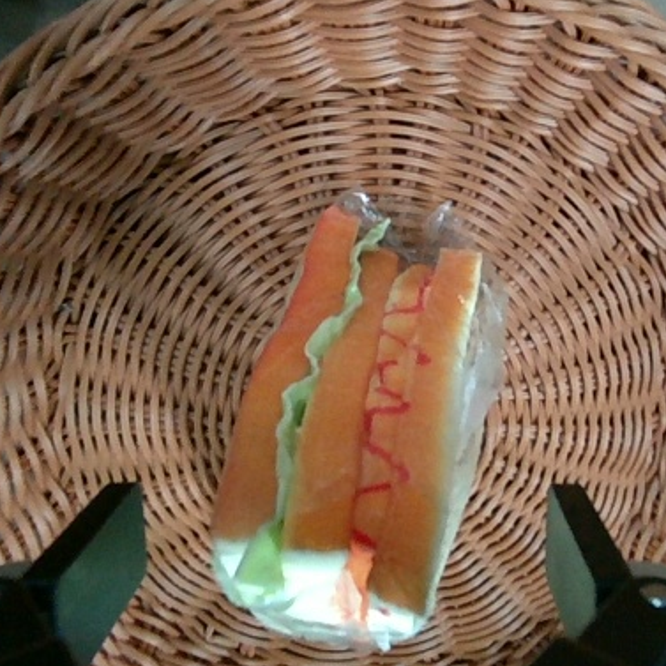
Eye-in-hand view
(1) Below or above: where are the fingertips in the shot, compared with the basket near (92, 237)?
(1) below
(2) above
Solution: (1) below
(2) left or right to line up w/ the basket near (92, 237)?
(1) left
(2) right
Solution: (1) left
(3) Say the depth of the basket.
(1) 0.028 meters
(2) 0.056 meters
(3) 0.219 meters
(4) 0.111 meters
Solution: (3) 0.219 meters
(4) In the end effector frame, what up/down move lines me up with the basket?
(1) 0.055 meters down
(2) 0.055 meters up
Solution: (2) 0.055 meters up
